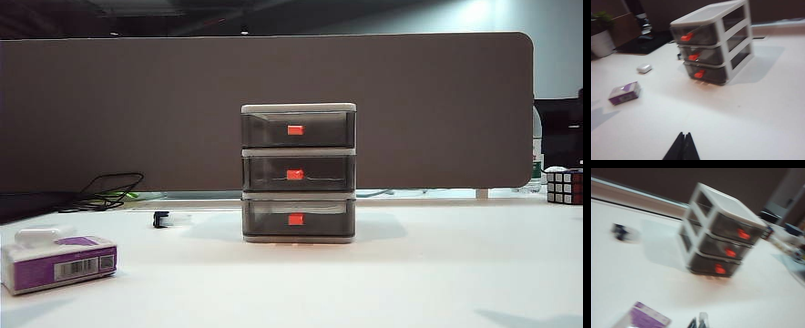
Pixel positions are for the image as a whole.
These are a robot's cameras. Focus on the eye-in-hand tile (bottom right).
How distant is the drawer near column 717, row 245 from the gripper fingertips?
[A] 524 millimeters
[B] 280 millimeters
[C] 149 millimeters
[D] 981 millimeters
B
